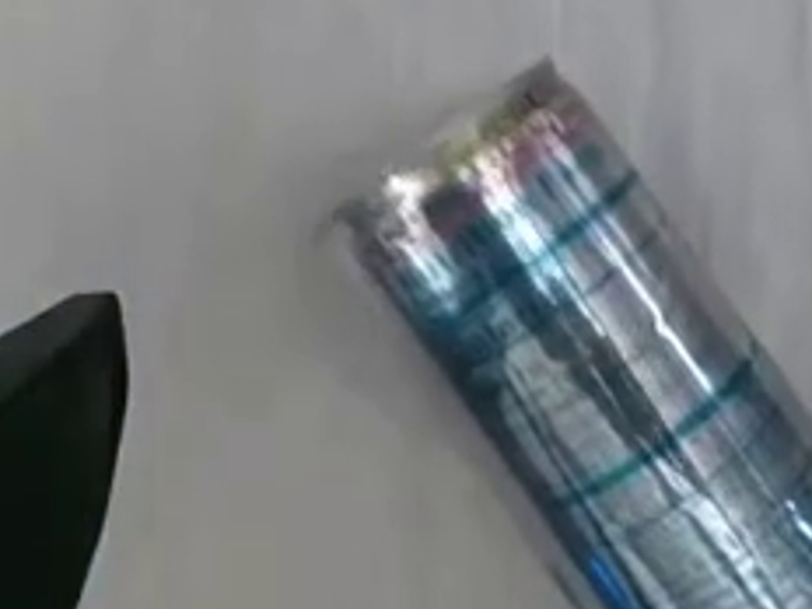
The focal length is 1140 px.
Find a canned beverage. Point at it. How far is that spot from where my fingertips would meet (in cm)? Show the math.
Where the fingertips would meet: at (492, 357), depth ≈ 10.9 cm
Canned beverage: at (642, 414), depth ≈ 17.8 cm
Forward = object depth - fingertip depth = 17.8 - 10.9 = 6.9 cm
Right of the fingertips ≈ 3.0 cm
Down from the fingertips ≈ 2.1 cm
Total distance = sqrt(forward^2 + right^2 + down^2) = sqrt(6.9^2 + 3.0^2 + 2.1^2) = 7.8 cm
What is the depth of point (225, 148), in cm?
23.0
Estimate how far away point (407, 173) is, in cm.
18.6
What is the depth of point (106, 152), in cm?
23.1
